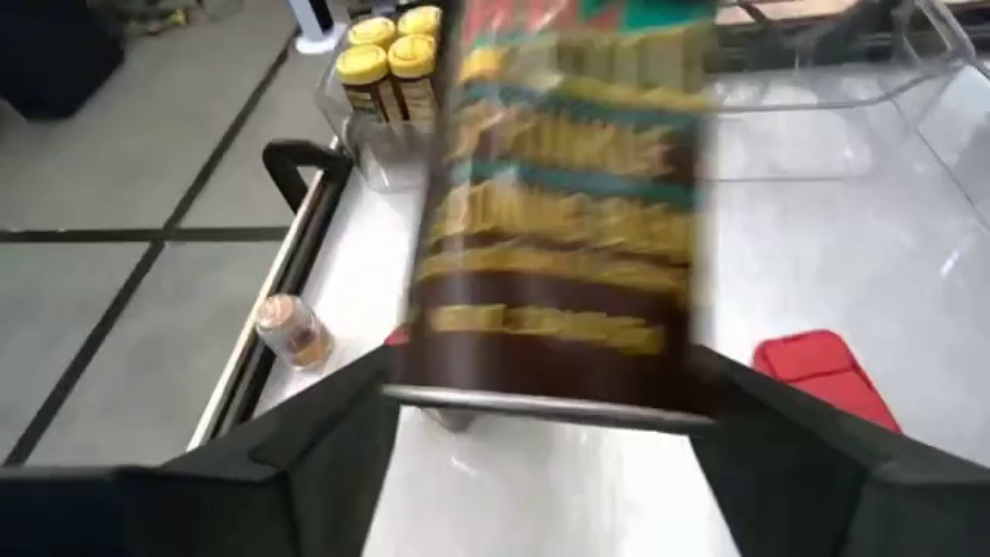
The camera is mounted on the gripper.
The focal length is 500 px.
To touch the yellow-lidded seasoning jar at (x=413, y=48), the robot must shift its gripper three inches to the left, four inches up and sixteen inches forward.
